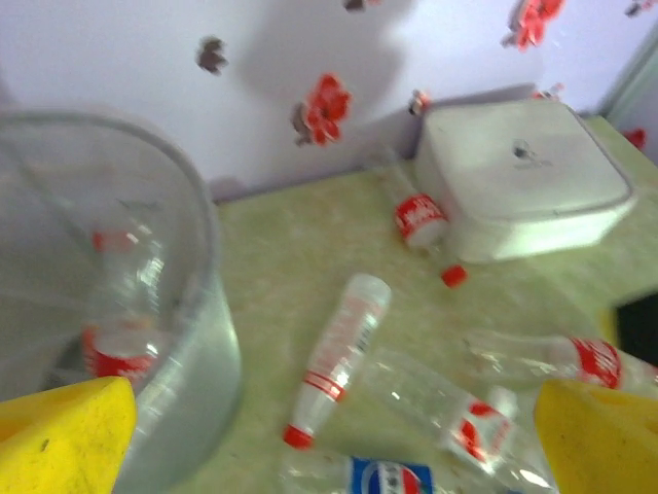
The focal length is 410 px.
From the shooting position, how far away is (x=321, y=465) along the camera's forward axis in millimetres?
400

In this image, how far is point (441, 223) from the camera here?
551mm

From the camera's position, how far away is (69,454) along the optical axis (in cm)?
7.0

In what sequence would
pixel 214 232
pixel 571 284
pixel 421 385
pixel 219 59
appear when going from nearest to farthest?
1. pixel 214 232
2. pixel 421 385
3. pixel 219 59
4. pixel 571 284

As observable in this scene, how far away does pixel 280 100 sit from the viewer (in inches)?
21.00

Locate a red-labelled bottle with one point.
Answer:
(118, 349)

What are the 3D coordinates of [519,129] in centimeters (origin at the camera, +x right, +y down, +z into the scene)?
(28.6, -17.6, 60.2)

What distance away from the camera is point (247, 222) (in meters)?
0.598

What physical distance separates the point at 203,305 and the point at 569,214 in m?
0.490

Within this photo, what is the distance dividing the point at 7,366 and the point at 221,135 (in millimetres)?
358

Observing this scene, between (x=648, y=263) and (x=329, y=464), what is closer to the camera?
(x=329, y=464)

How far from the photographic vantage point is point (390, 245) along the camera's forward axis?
586 millimetres

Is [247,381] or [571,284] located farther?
[571,284]

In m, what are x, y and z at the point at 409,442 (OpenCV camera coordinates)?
(0.088, 0.213, 0.439)

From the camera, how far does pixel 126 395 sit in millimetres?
90

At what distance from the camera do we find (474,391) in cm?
47.4

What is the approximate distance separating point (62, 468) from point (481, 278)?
1.827 feet

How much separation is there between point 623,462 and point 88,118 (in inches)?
13.71
